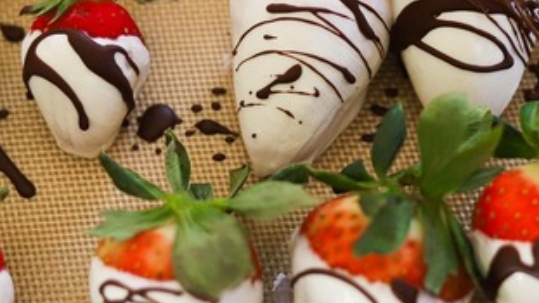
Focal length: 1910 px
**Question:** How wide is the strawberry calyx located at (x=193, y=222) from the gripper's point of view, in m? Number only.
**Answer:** 0.052

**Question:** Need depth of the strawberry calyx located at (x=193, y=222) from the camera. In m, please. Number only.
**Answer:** 0.434

